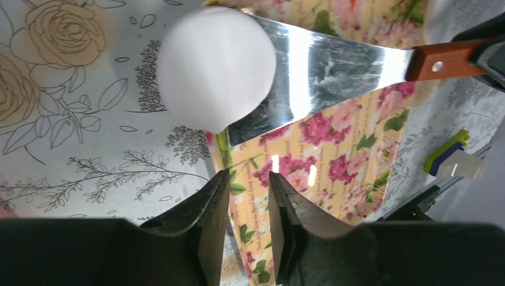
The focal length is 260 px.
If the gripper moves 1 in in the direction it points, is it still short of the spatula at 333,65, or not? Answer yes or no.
Yes.
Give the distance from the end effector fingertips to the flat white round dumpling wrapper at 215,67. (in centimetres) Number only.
6.5
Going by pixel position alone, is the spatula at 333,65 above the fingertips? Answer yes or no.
Yes.
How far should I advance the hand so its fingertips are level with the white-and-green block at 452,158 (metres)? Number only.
0.161
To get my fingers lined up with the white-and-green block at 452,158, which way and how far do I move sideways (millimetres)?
right: 316
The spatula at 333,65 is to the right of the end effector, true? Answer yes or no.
Yes.
